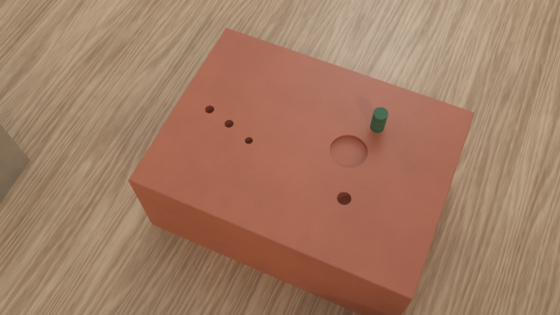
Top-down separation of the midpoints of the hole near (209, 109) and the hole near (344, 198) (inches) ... 3.8 in
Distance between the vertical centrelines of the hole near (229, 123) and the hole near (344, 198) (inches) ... 3.2 in
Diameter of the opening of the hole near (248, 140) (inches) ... 0.2 in
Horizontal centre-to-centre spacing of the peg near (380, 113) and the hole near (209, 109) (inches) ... 3.9 in
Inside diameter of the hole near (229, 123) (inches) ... 0.2 in
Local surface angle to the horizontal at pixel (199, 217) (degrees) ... 90°
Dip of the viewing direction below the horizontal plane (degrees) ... 61°
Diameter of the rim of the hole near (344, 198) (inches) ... 0.3 in
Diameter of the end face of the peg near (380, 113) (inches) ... 0.3 in
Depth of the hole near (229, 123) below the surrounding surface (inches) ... 0.3 in
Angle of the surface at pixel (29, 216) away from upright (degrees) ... 90°
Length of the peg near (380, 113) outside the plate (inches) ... 0.6 in
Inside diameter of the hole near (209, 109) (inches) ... 0.2 in
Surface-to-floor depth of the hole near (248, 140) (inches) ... 0.3 in
